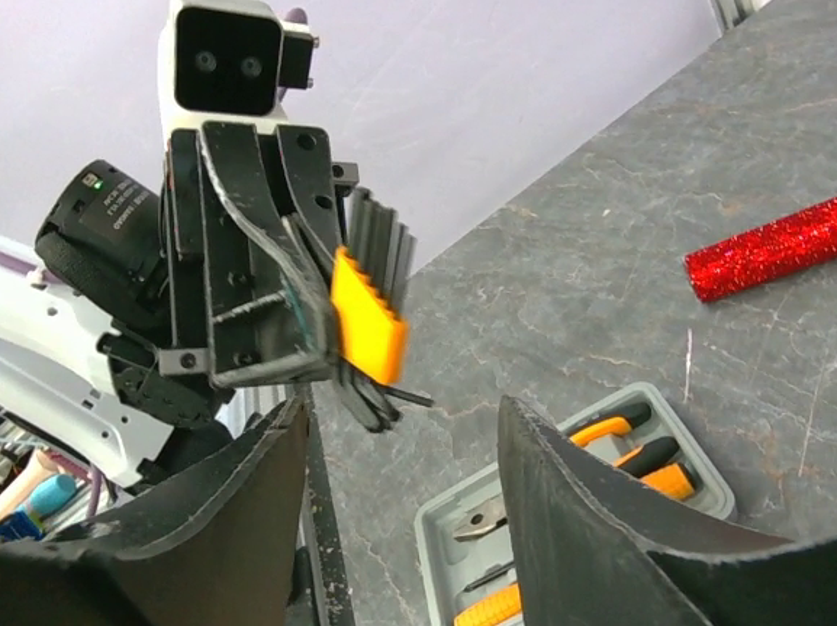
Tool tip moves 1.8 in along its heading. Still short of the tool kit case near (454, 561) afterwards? yes
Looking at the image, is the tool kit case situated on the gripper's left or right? right
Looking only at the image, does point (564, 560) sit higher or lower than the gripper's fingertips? lower
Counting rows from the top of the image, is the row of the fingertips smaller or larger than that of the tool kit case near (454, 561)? smaller
